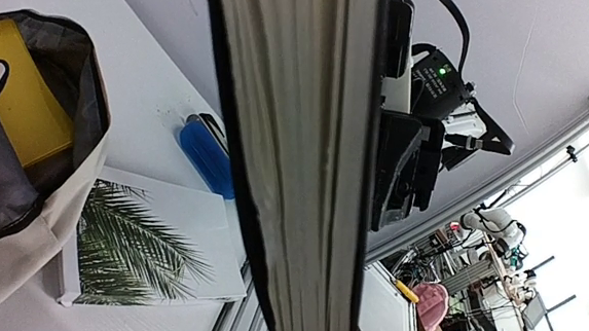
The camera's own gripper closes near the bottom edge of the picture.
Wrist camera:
[request] if the hand moves 380 mm straight ahead, does it still fall short of the yellow folder at x=36, y=124
Format: JSON
[reply] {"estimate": false}
[request] How far ahead of the fingertips is the bag at x=43, y=196, measured along the gripper's pointing direction in mm? Format: JSON
[reply] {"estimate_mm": 163}
[request] Which direction, left or right, aligns the end effector with the yellow folder at x=36, y=124? Format: JSON
[reply] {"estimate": "left"}
